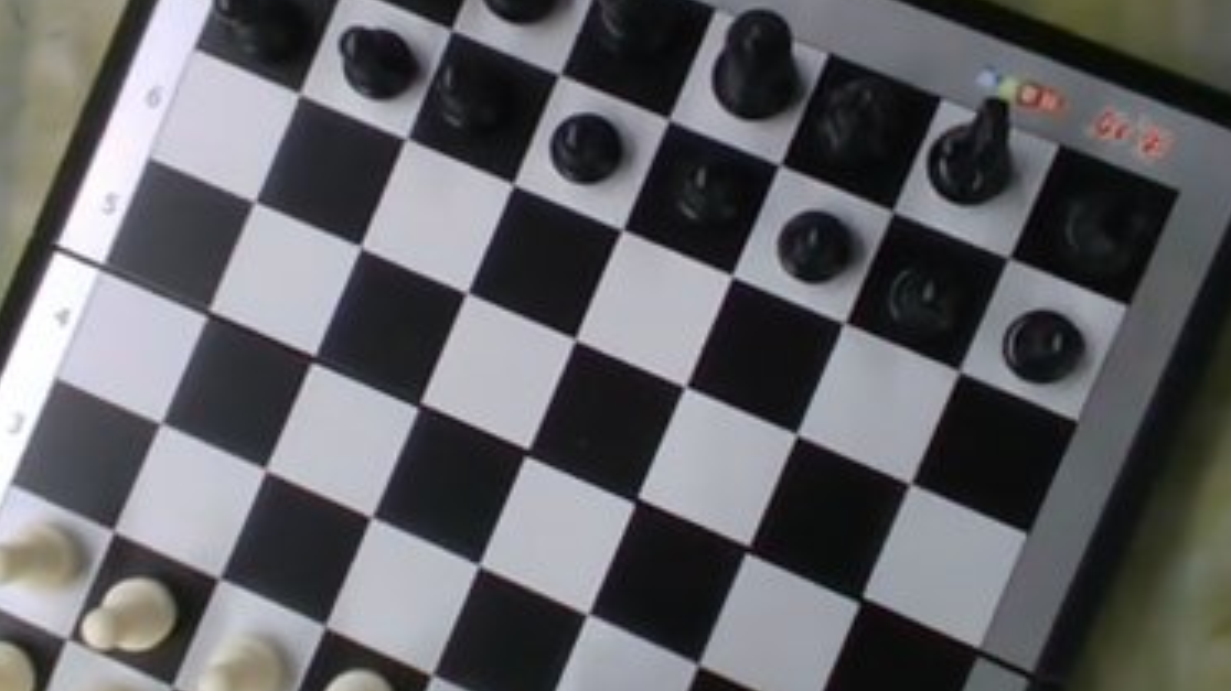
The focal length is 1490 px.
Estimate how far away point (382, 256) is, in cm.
28.0
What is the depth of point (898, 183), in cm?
27.2
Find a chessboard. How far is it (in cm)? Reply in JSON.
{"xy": [630, 279], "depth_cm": 27.6}
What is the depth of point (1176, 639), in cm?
28.1
